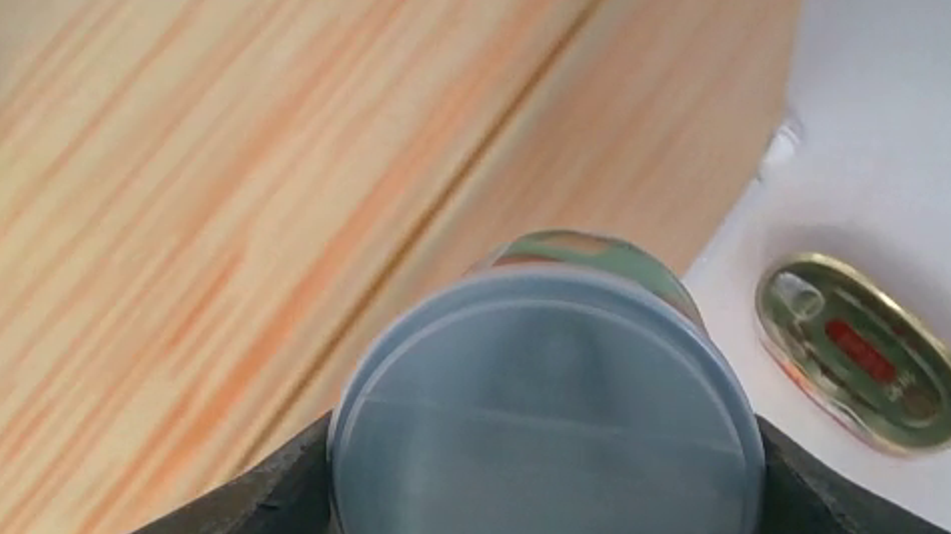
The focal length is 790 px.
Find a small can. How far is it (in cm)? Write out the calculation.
Position in the image: (853, 349)
Edge pixels: (817, 402), (907, 311)
Size in pixels = sqrt((907 - 817)^2 + (402 - 311)^2) = 128 px
True size: about 7.6 cm
Depth = focal length * true size / size in pixels = 790 * 7.6 / 128 = 46.9 cm
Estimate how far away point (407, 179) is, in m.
0.24
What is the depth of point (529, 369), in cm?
11.3
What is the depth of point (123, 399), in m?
0.24
